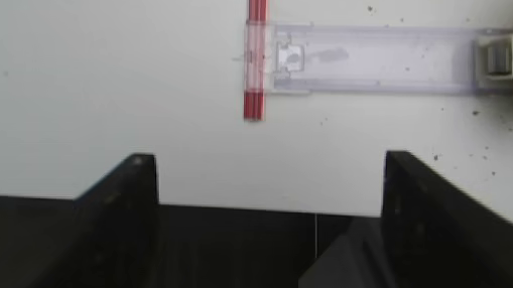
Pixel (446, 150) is 0 millimetres above the table.
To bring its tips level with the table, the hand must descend 148 millimetres.
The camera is 270 millimetres above the table.
